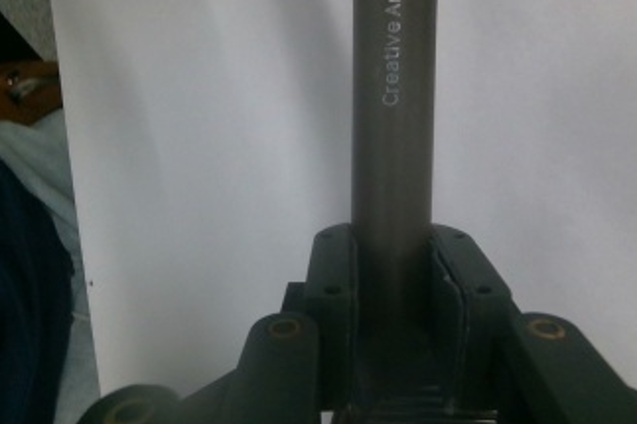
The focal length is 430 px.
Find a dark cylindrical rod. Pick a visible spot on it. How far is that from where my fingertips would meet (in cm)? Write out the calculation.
Where the fingertips would meet: at (384, 256), depth ≈ 11.2 cm
Dark cylindrical rod: at (393, 18), depth ≈ 7.4 cm
Ahead = object depth - fingertip depth = 7.4 - 11.2 = -3.8 cm
Right of the fingertips ≈ -0.1 cm
Down from the fingertips ≈ -4.3 cm
Straight-line distance = √(ahead² + right² + down²) = √((-3.8)² + (-0.1)² + (-4.3)²) = 5.7 cm
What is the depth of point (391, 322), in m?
0.083
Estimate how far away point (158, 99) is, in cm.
18.7
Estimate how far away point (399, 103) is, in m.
0.076
